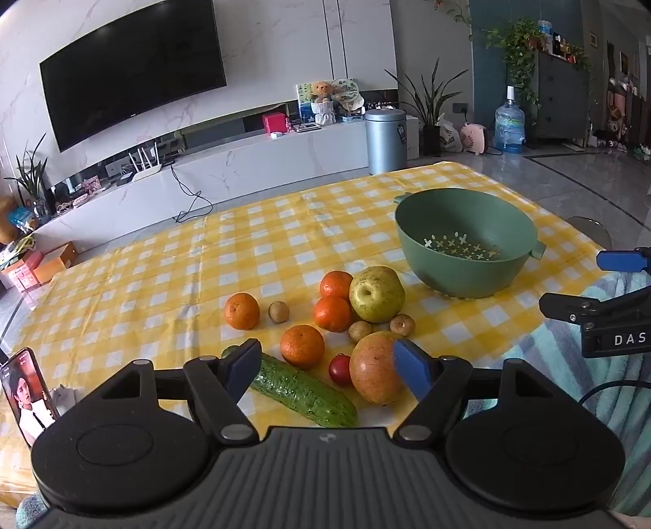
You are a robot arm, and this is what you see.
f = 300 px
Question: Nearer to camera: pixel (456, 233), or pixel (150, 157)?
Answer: pixel (456, 233)

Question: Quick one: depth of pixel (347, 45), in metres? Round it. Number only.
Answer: 1.6

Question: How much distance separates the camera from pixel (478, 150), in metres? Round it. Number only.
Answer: 2.0

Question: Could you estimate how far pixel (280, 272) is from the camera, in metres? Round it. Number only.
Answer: 0.5

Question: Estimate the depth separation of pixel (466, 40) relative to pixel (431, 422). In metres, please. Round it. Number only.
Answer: 1.7

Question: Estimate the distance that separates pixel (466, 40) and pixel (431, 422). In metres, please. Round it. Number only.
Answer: 2.8

